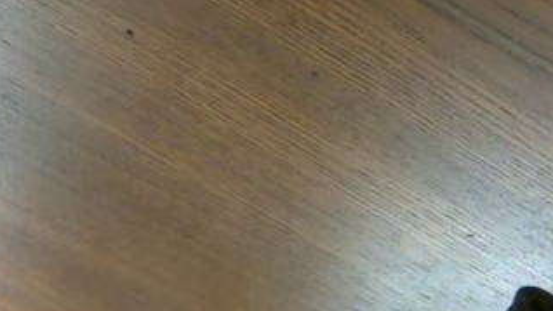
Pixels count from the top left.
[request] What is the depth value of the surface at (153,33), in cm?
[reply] 19 cm
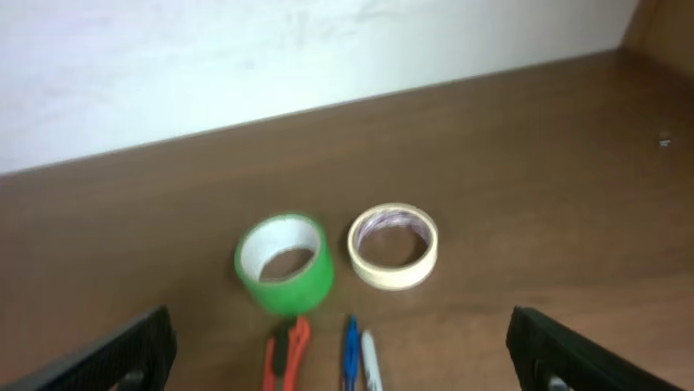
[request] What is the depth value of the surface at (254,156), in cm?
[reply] 54 cm
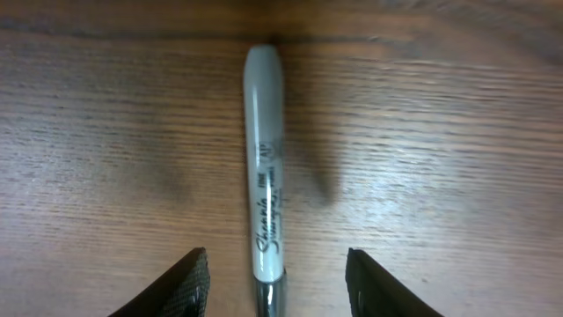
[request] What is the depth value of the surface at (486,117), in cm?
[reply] 9 cm
